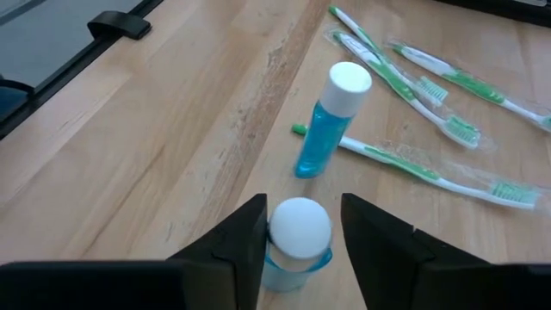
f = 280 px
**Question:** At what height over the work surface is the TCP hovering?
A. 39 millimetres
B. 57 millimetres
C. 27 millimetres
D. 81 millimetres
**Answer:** D. 81 millimetres

